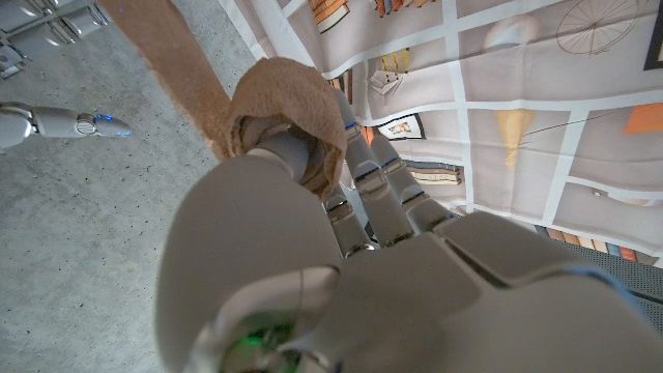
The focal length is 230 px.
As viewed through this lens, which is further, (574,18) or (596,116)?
(596,116)

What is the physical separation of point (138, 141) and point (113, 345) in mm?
529

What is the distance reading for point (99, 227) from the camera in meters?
0.573

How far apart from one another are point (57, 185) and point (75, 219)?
3.02 inches

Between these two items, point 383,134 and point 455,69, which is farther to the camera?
point 383,134

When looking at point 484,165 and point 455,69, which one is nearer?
point 455,69

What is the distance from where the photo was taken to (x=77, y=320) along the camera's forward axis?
1.906 ft

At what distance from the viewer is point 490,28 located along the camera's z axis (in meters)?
0.323

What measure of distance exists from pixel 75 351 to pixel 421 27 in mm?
1030

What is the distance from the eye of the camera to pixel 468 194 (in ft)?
2.021

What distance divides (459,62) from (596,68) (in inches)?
6.35

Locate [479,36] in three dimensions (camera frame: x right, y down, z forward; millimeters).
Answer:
(221, -207, 334)

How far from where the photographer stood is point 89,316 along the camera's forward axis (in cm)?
59.5

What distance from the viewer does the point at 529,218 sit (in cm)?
54.7

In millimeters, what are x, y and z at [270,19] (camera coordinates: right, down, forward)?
(-133, -379, 550)

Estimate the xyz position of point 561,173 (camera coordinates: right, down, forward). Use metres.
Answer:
(0.435, -0.031, 0.426)

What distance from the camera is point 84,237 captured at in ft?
1.828

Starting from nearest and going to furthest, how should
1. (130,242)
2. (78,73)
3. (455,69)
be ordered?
(455,69) → (78,73) → (130,242)

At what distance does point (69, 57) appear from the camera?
19.01 inches

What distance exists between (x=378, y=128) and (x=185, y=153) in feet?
1.784

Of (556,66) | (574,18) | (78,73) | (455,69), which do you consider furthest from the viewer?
(78,73)

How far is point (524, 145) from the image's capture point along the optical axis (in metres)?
0.428

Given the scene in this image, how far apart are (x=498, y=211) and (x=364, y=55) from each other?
491 mm
